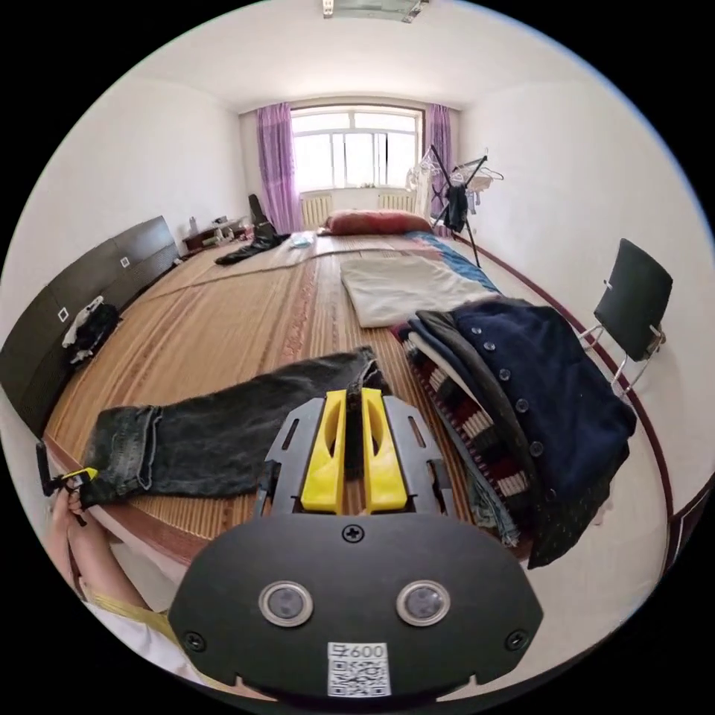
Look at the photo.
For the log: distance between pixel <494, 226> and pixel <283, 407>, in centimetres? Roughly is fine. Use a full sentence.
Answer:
The vector from pixel <494, 226> to pixel <283, 407> has a length of 390 cm.
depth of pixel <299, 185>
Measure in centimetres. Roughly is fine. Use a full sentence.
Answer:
The camera sees pixel <299, 185> at a depth of 349 cm.
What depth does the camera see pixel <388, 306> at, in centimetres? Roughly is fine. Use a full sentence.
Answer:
From the viewpoint of this photo, pixel <388, 306> is 68 cm away.
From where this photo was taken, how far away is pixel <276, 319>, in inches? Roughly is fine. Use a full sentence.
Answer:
The distance between the lens and pixel <276, 319> is 28 in.
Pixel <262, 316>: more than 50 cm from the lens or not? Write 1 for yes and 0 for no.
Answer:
1
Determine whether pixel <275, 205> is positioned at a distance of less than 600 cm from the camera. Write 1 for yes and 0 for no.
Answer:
1
